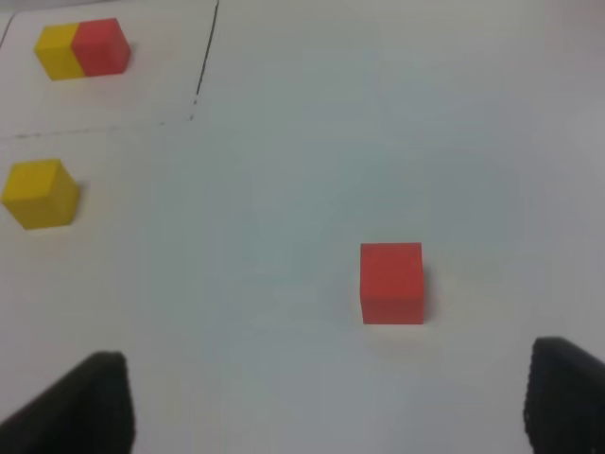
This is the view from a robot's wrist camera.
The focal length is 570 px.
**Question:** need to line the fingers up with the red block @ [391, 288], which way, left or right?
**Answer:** right

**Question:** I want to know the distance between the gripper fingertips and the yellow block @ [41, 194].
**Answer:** 39.6 centimeters

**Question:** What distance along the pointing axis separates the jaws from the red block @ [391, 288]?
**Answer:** 22.1 centimeters

